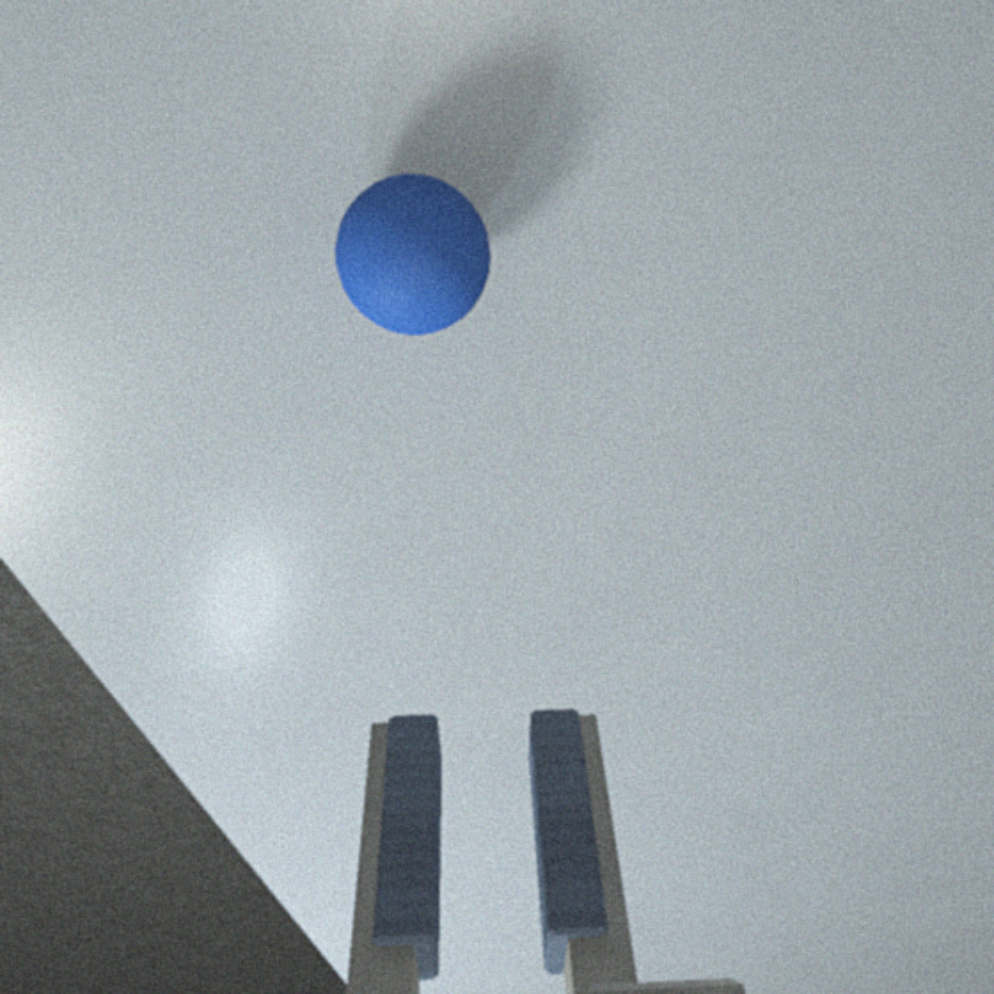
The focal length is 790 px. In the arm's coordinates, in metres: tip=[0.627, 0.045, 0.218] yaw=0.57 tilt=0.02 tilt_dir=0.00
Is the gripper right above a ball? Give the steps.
Ball: pixel (412, 254)
Spot straight below the gripper: (463, 331)
Gap right in the image ≈ -0.010 m
Gap up in the image ≈ 0.037 m
Image right, in the arm's axes = (cos(yaw), sin(yaw)) = (cos(0.57), sin(0.57)) = (0.842, 0.540)
Image up, in the arm's axes = (-sin(yaw), cos(yaw)) = (-0.540, 0.842)
Move = gap right · image right + gap up · image up = -0.010 · (0.842, 0.540) + 0.037 · (-0.540, 0.842) = (-0.028, 0.026) m
Goal = tip + move = (0.627, 0.045) + (-0.028, 0.026) = (0.599, 0.071) m
Length of the move = √((-0.028)² + 0.026²) = 0.038 m
Lined up (within 0.02 m)? 0.038 ≥ 0.02, so no
